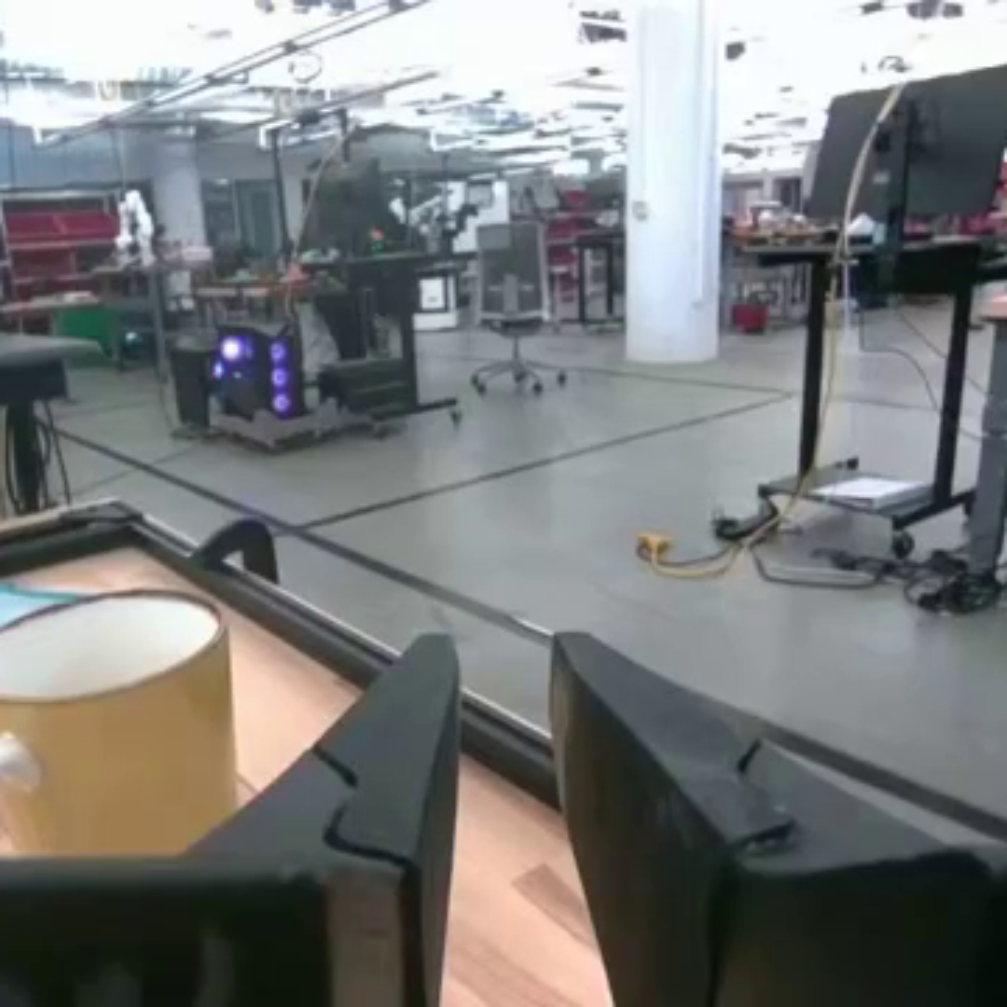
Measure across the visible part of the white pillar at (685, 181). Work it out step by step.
True span ≈ 50.4 cm
Edge pixels: (627, 181), (719, 182)
Span in pixels = √((719 − 627)² + (182 − 181)²) = 92 px
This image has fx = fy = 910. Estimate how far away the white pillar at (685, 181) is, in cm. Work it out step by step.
Distance = focal length × true span ÷ span in pixels = 910 × 50.4 ÷ 92 = 498.5 cm
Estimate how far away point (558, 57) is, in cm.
558.2
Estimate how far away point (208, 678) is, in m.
0.321
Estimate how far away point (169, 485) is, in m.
4.099
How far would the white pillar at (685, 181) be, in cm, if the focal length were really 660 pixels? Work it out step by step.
Distance = focal length × true span ÷ span in pixels = 660 × 50.4 ÷ 92 = 361.6 cm
